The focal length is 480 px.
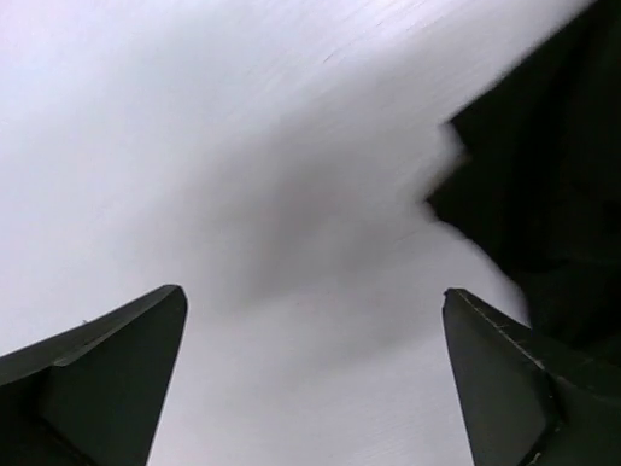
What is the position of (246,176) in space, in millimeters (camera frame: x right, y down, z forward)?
(-30, -26, 225)

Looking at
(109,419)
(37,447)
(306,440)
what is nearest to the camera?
(37,447)

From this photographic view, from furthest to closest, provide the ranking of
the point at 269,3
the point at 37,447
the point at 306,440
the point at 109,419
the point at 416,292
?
the point at 306,440 > the point at 416,292 > the point at 269,3 > the point at 109,419 > the point at 37,447

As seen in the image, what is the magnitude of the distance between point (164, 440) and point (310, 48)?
0.259m

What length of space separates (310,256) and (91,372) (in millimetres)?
156

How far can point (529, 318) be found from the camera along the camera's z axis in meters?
0.243

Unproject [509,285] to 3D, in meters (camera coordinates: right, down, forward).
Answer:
(0.107, 0.028, 0.249)

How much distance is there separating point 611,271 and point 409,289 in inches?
3.81

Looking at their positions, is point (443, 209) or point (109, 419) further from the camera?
point (443, 209)

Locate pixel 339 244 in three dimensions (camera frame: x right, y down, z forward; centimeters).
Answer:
(1.5, 0.6, 24.1)

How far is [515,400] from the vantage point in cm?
9.0

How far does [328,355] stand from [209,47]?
0.175 meters

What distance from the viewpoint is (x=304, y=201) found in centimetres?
23.0

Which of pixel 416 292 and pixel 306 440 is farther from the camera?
pixel 306 440

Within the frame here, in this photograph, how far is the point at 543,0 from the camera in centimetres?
19.0

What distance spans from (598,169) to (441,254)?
82mm

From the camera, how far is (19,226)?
0.240m

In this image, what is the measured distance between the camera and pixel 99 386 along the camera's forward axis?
99 mm

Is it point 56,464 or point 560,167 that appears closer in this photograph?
point 56,464

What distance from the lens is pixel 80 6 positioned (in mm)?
193

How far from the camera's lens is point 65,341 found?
0.100 metres

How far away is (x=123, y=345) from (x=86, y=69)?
0.469 feet

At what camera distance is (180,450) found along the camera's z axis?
0.316 metres
